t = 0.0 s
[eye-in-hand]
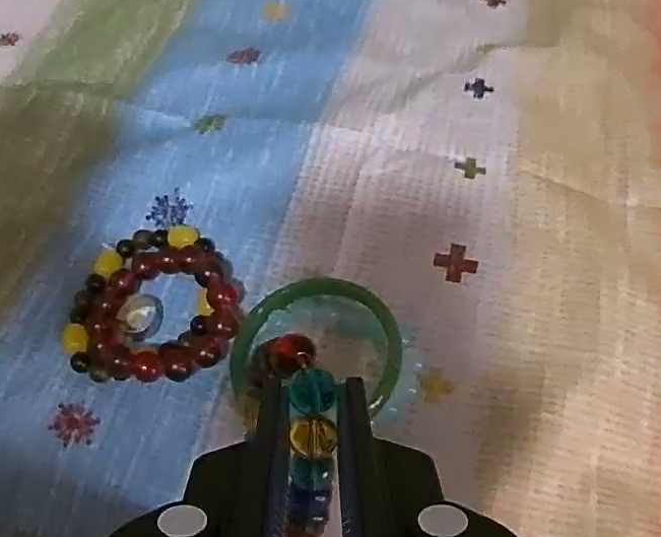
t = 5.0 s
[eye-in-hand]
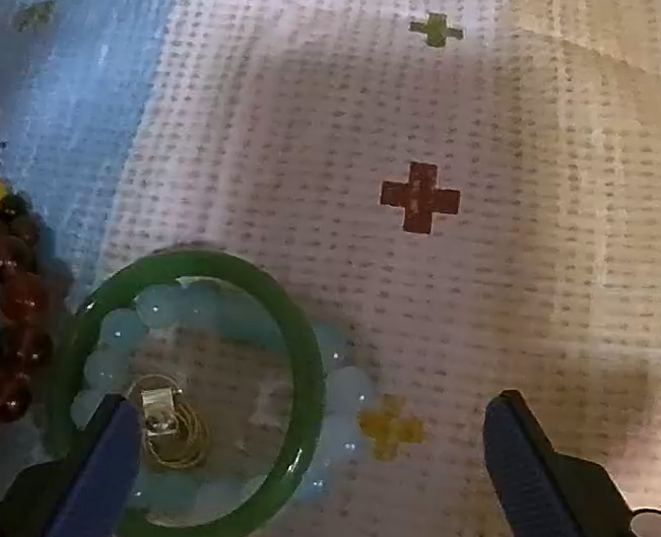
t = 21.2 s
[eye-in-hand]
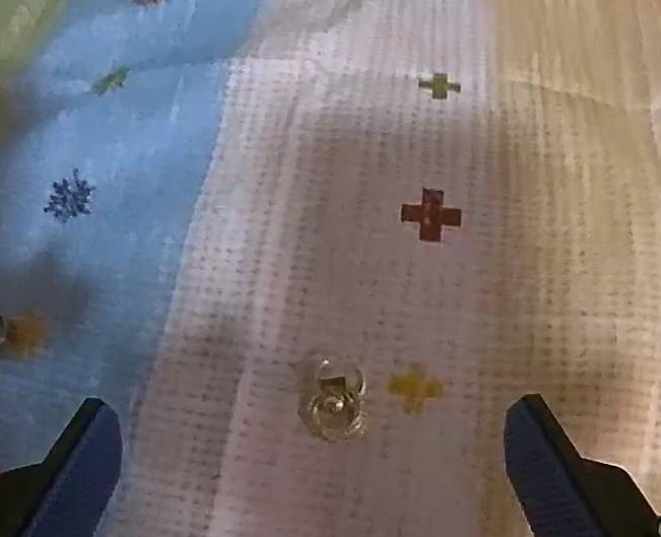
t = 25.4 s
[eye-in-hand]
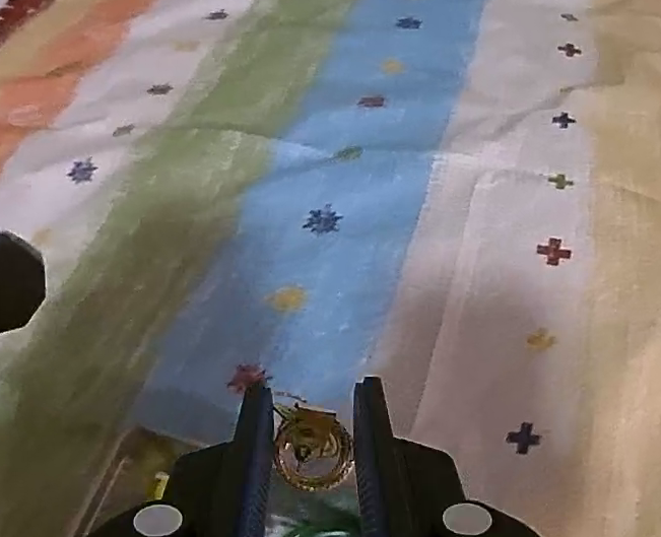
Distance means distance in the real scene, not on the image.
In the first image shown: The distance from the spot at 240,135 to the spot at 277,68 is 58 millimeters.
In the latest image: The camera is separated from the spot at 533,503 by 262 millimeters.
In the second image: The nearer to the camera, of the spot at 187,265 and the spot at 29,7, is the spot at 187,265.
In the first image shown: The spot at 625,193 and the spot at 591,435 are 135 millimeters apart.
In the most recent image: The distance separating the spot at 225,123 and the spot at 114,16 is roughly 263 millimeters.
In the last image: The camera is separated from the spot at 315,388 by 318 millimeters.
